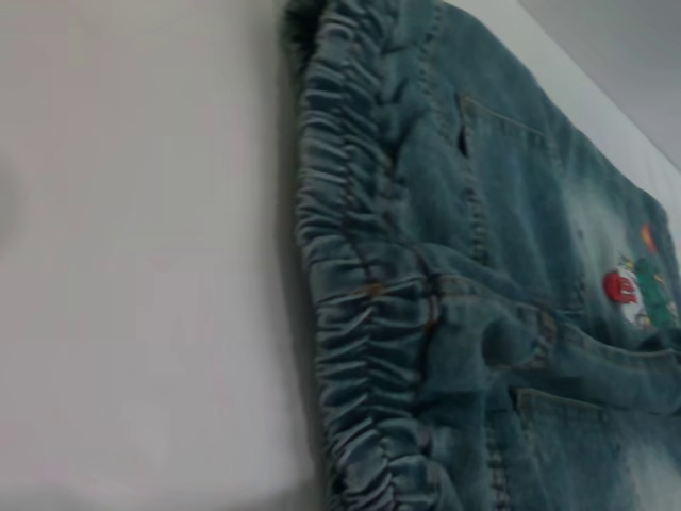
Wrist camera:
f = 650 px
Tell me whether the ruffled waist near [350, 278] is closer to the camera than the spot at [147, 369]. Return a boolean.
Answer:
False
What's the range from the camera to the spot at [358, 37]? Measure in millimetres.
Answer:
284 millimetres
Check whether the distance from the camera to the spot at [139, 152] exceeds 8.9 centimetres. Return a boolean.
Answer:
True
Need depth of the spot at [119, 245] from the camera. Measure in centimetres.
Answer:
18.6 centimetres
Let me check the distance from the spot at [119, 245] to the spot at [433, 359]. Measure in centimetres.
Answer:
11.5 centimetres
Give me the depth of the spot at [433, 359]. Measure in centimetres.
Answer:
23.4 centimetres
